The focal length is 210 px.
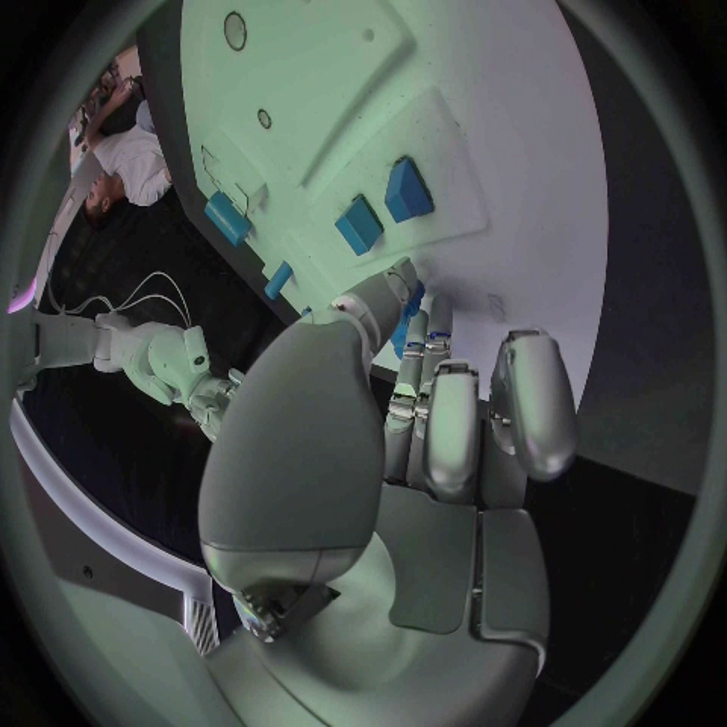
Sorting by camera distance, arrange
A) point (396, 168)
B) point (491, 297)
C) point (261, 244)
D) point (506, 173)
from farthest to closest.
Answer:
point (261, 244)
point (491, 297)
point (396, 168)
point (506, 173)

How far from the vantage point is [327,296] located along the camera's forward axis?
0.251m

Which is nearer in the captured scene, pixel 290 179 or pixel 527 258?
pixel 527 258

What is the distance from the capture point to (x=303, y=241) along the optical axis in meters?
0.191

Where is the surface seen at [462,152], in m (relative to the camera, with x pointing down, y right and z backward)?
(-0.070, 0.039, -0.061)

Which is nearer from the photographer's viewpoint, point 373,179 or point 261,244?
point 373,179

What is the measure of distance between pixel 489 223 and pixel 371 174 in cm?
6.3

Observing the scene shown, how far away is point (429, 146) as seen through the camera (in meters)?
0.066

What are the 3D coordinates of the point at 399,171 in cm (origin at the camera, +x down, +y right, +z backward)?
(-7.0, 1.5, -7.7)

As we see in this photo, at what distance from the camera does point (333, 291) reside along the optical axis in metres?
0.234

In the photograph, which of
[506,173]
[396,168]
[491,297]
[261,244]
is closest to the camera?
[506,173]

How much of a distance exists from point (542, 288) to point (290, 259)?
0.253m

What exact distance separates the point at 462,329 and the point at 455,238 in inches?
2.72

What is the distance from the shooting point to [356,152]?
87 mm

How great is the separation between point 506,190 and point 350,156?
0.080 m

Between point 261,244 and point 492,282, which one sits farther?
point 261,244

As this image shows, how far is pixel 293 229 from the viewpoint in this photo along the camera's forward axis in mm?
186

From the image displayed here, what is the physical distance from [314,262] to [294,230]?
0.117ft

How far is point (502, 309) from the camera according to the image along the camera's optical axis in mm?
113

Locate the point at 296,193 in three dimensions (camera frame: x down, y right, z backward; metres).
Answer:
(-0.113, -0.057, -0.142)

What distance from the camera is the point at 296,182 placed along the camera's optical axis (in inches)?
4.79

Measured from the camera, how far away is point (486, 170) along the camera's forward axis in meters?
0.061

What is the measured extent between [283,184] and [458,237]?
14.0cm
